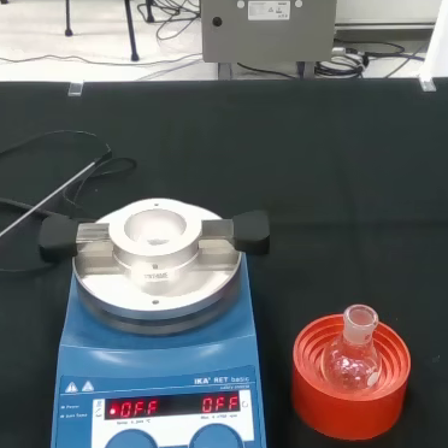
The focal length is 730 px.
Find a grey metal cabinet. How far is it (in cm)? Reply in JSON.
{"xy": [270, 10], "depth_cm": 235.0}
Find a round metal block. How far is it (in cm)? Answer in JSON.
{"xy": [154, 259], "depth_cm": 58.6}
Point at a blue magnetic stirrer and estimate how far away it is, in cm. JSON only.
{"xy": [159, 394], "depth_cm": 56.2}
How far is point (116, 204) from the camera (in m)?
0.830
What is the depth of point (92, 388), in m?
0.565
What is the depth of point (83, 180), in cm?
86.3
